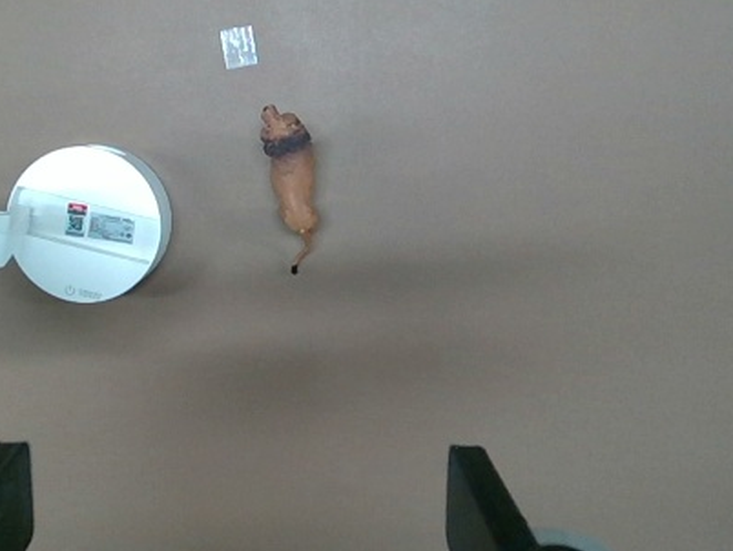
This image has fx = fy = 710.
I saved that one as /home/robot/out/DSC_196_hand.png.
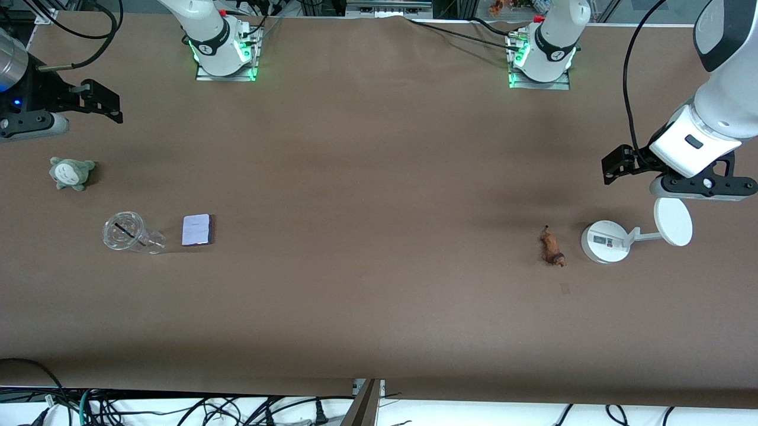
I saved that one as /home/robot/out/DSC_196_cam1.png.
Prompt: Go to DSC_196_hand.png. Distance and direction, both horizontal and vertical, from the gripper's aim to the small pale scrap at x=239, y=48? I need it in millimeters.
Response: left: 26 millimeters, then up: 140 millimeters

